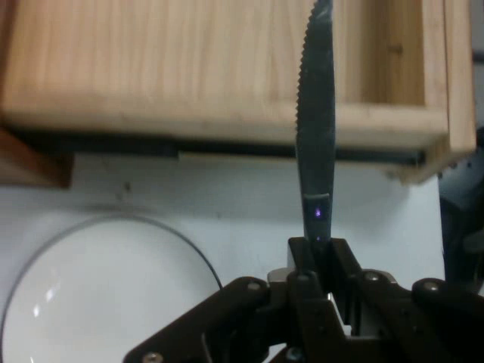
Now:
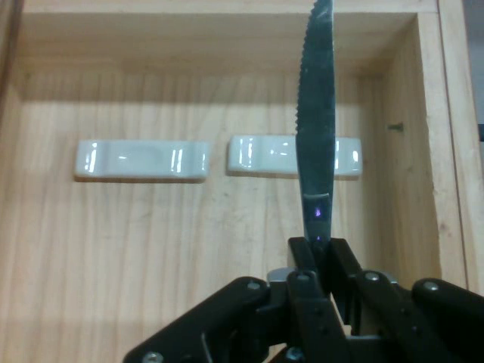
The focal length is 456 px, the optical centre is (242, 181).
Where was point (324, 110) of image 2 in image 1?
moved
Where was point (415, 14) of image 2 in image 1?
out of view
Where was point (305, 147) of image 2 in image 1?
moved
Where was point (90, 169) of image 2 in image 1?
out of view
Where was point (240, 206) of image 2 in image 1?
out of view
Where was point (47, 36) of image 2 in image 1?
out of view
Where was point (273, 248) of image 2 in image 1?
[272, 34]
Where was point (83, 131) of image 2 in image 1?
out of view
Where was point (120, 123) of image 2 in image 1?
out of view
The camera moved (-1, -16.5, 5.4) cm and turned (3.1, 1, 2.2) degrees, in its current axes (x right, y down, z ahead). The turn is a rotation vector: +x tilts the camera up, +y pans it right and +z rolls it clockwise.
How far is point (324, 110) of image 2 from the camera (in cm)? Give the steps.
Same point in image 1: it moved, so can't triangulate
Depth ≈ 17.4 cm
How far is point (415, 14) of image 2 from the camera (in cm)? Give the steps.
Same point in image 1: out of view, so can't triangulate
Depth ≈ 32.7 cm
